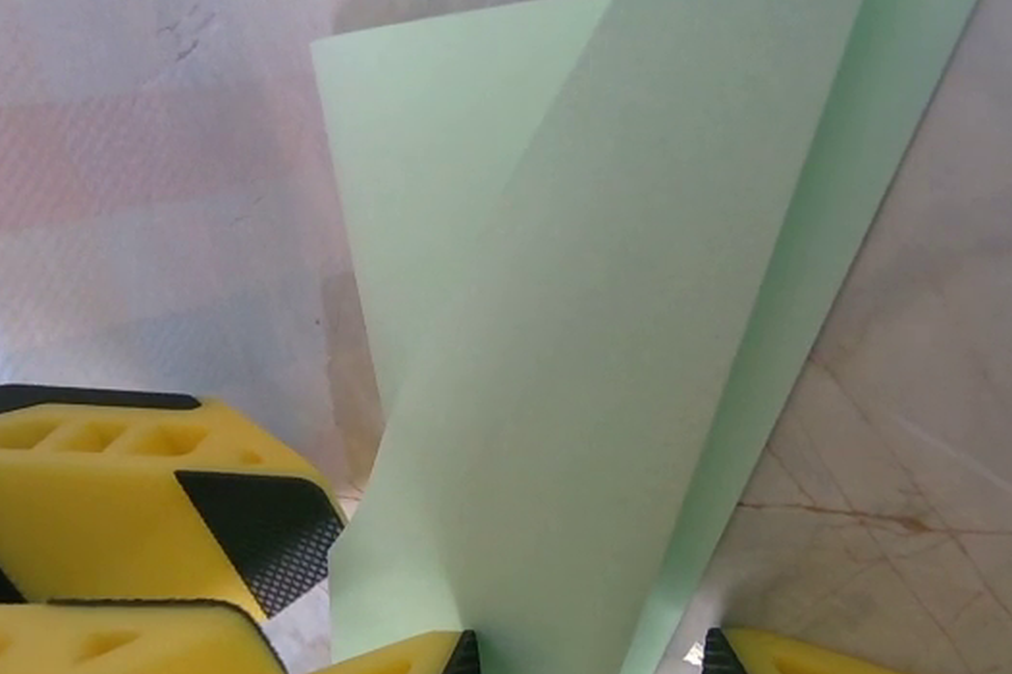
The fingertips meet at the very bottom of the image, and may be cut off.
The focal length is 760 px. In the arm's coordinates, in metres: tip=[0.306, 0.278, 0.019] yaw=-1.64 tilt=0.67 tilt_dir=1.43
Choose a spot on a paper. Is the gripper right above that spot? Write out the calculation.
Paper: pixel (629, 303)
Where the gripper would land: (608, 652)
Offset right in the image: about 0.003 m
Offset up in the image: about 0.046 m
Image right, in the arm's axes = (cos(yaw), sin(yaw)) = (cos(-1.64), sin(-1.64)) = (-0.069, -0.998)
Image up, in the arm's axes = (-sin(yaw), cos(yaw)) = (0.998, -0.069)
Move = offset right * image right + offset up * image up = 0.003 * (-0.069, -0.998) + 0.046 * (0.998, -0.069) = (0.046, -0.006) m
Target = tip + move = (0.306, 0.278) + (0.046, -0.006) = (0.352, 0.272) m
Length of the move = sqrt(0.046^2 + (-0.006)^2) = 0.046 m
Lined up (within 0.02 m)? 0.046 >= 0.02, so no
